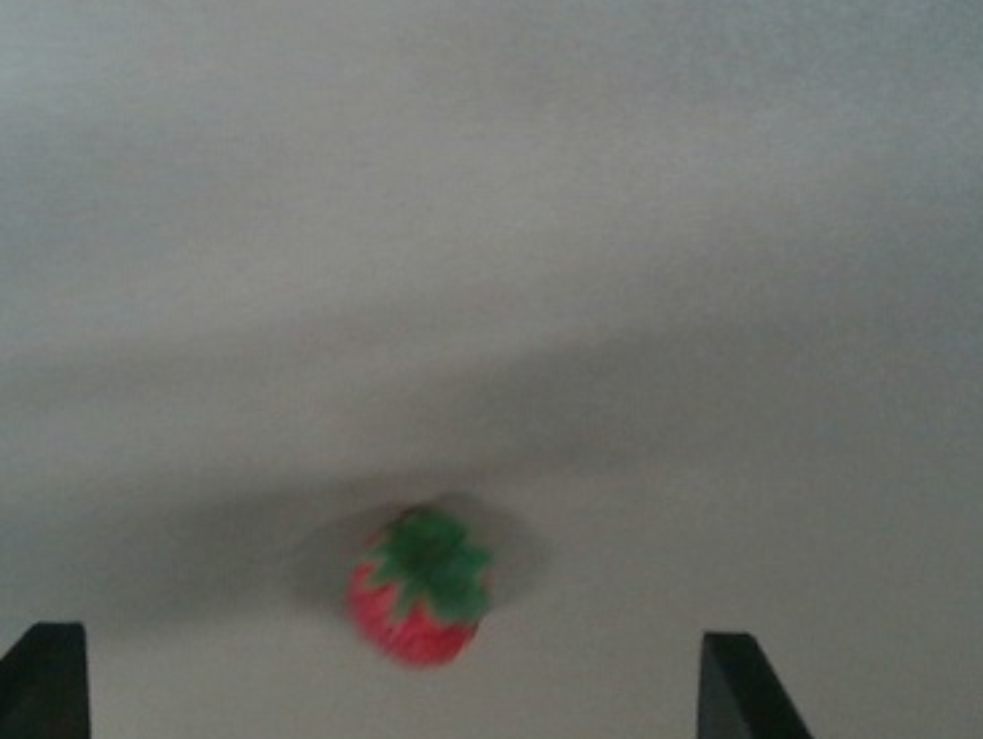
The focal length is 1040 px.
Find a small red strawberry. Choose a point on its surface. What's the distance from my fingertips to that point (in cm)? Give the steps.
Where the fingertips would meet: at (394, 690), depth: about 16.4 cm
Small red strawberry: at (417, 581), depth: about 22.2 cm
Forward = object depth - fingertip depth = 22.2 - 16.4 = 5.8 cm
Right of the fingertips: about 0.1 cm
Down from the fingertips: about -0.2 cm
Distance = sqrt(forward^2 + right^2 + down^2) = sqrt(5.8^2 + 0.1^2 + (-0.2)^2) = 5.8 cm
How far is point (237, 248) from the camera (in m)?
0.23
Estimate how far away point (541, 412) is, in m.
0.24
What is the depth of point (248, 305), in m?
0.23
